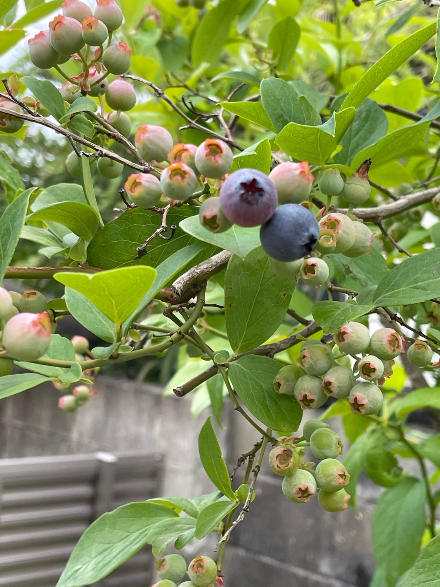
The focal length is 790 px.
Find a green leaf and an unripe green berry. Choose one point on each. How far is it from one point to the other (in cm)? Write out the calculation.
Green leaf: pixel (135, 234), depth ≈ 20.5 cm
Unripe green berry: pixel (331, 475), depth ≈ 20.1 cm
Offset across the image ≈ 7.9 cm
Depth offset = 20.5 − 20.1 = 0.4 cm
Distance = √(offset across the image² + depth offset²) = √(7.9² + 0.4²) = 7.9 cm
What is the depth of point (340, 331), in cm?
19.9
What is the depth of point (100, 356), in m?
0.192
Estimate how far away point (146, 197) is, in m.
0.183
